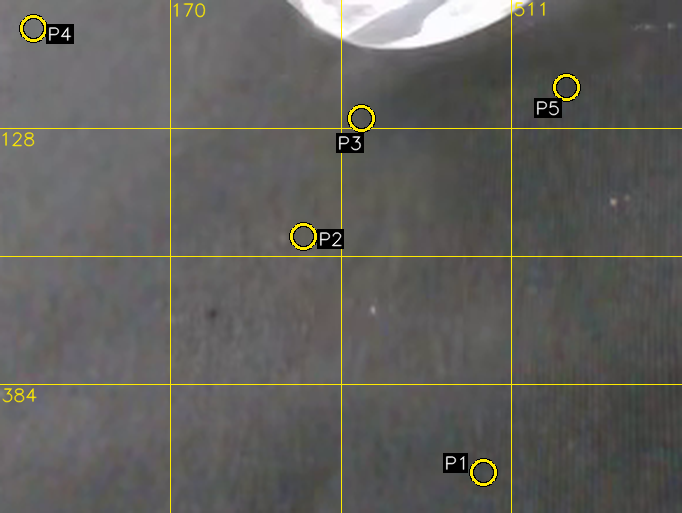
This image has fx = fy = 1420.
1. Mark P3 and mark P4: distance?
The straight-line distance between mark P3 and mark P4 is 9.6 cm.
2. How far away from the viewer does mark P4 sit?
The z-distance from the camera to mark P4 is 26.8 cm.
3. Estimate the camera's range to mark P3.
Mark P3 appears at a camera distance of 19.8 cm.
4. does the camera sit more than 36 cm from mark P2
no
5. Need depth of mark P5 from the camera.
From the lens, mark P5 is about 17.8 cm away.
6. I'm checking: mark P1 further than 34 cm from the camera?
no
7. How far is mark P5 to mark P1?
The real-world distance between mark P5 and mark P1 is approximately 5.1 cm.
